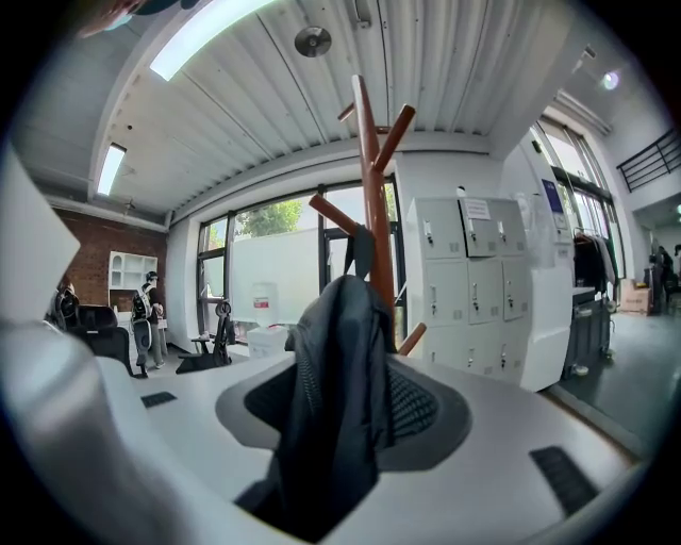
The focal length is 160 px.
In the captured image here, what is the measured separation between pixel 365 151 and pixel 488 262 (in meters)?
1.201

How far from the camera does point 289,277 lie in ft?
6.753

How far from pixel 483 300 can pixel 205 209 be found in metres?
3.863

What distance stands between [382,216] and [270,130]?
207.0 cm

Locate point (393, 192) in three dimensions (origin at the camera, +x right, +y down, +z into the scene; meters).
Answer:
(0.631, -0.997, 1.821)

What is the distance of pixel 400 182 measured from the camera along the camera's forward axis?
1544mm

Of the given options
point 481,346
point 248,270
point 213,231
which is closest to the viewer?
point 481,346

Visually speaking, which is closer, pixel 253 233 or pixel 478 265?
pixel 478 265

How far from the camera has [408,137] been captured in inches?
57.05

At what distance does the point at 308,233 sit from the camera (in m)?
2.050

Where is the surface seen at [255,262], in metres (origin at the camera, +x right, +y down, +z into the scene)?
(-1.280, -0.149, 2.211)

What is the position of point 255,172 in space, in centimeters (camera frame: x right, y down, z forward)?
(-119.2, -137.6, 185.5)

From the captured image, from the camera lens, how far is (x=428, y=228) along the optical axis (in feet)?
3.262

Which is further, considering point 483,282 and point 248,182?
point 248,182

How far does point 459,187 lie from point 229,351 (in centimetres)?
306.3

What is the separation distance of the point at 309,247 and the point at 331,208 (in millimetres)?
1925

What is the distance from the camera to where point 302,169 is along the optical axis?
1.808m

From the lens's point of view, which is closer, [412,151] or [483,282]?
[483,282]

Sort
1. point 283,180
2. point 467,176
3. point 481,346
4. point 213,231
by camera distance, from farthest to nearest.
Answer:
point 213,231 → point 283,180 → point 467,176 → point 481,346

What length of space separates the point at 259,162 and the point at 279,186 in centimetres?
47.0

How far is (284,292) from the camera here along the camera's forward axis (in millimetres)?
2063

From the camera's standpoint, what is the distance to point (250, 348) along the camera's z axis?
1.401 metres

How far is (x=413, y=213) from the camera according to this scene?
43.20 inches
